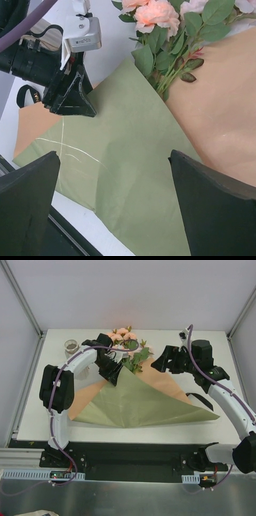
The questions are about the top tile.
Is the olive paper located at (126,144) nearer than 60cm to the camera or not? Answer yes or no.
yes
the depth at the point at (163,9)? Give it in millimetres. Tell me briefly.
The point at (163,9) has a depth from the camera of 334mm.
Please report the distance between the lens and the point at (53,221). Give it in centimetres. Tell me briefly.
The estimated depth of the point at (53,221) from the camera is 49.3cm.
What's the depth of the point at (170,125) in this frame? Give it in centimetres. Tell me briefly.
The z-distance from the camera to the point at (170,125) is 37.1cm.
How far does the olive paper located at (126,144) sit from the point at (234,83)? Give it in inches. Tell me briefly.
The distance separating the point at (234,83) and the olive paper located at (126,144) is roughly 8.3in.
